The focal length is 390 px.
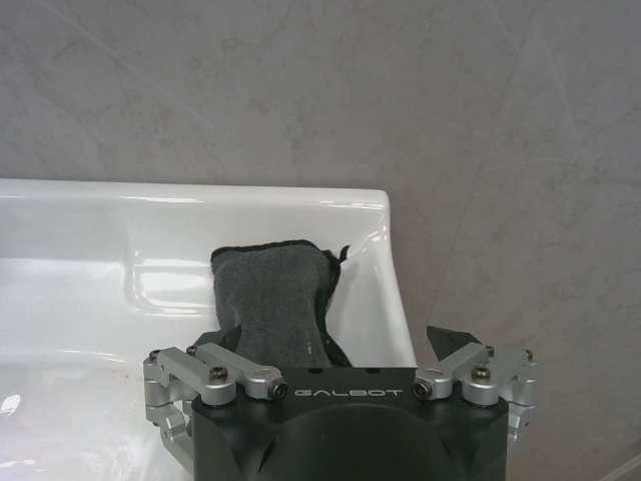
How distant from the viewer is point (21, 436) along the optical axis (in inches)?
10.27

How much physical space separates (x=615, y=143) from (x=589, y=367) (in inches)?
14.33

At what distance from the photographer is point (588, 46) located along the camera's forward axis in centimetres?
26.5

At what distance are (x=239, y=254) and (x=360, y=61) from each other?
0.537ft

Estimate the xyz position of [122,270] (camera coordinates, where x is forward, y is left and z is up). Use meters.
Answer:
(0.338, 0.167, -0.023)

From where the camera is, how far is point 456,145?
31.5 centimetres

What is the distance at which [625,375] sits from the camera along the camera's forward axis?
1.813 feet

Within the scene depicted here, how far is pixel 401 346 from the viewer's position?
0.248m

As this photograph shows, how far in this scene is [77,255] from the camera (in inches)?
13.39

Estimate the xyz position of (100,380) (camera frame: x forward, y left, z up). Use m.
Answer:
(0.279, 0.154, -0.099)

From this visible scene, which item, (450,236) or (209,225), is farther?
(450,236)

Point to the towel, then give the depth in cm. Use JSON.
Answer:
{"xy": [272, 302], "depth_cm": 26.2}

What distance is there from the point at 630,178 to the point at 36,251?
0.521 metres

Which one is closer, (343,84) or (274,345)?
(274,345)

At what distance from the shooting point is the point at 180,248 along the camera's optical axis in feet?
1.066

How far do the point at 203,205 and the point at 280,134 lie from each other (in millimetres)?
85

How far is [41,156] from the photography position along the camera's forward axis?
309mm
